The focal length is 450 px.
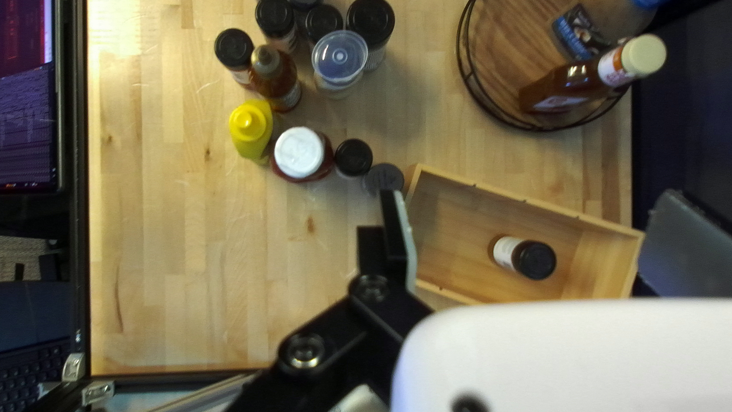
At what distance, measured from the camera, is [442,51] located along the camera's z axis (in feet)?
2.07

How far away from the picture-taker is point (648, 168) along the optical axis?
2.792ft

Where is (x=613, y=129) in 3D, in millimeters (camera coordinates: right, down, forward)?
(352, -110, 653)

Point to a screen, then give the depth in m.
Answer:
[21, 78], 0.608 m

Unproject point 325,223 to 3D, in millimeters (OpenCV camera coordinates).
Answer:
(-58, 25, 624)

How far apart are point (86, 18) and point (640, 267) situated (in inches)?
27.66

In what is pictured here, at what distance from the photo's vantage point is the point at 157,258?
1.987ft

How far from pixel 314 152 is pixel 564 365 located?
16.27 inches

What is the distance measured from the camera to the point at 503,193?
551 millimetres

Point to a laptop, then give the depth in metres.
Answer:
(15,307), 0.777 metres

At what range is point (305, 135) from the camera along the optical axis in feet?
1.55

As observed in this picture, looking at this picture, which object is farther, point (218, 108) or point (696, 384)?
point (218, 108)

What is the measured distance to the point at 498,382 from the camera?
77 mm

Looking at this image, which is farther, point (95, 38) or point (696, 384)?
point (95, 38)

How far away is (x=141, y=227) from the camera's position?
60.3 cm

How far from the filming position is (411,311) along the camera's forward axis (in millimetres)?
106

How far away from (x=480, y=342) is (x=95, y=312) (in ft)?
2.17

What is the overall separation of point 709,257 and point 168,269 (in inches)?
23.93

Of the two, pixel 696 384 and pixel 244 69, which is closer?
pixel 696 384
